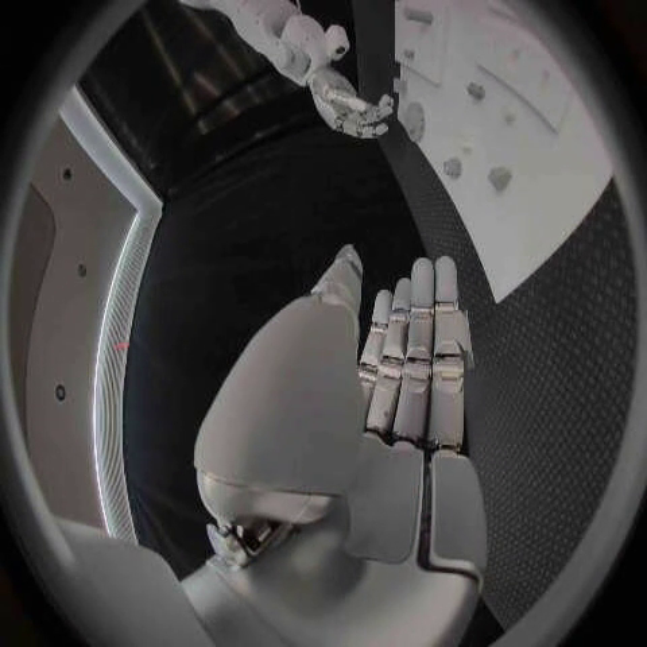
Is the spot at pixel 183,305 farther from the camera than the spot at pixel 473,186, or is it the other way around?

The spot at pixel 183,305.

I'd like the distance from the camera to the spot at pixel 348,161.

915 mm.

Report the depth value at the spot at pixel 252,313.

725 mm.

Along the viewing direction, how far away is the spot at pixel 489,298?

177 mm.

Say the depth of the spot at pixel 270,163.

1097 mm.

